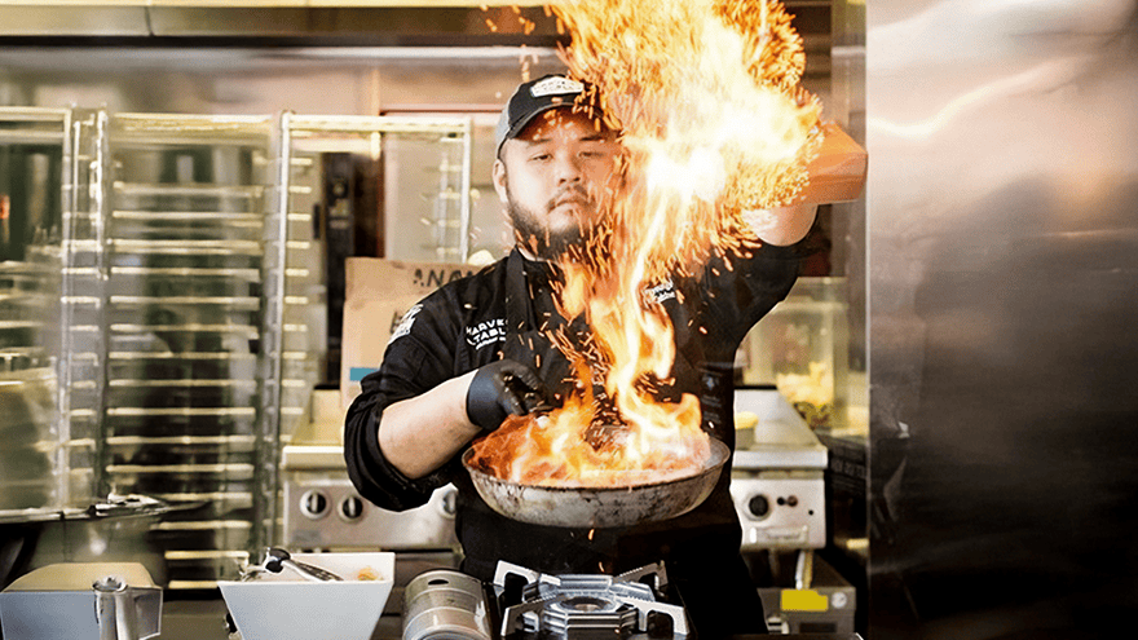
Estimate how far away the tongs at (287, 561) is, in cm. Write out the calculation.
Edge pixels: (240, 577), (342, 577)
Physical size ≈ 18.9 cm
Size in pixels = 342 − 240 = 102 px
Focal length ≈ 1090 px
Depth = focal length × physical size / size in pixels = 1090 × 18.9 / 102 = 202.0 cm
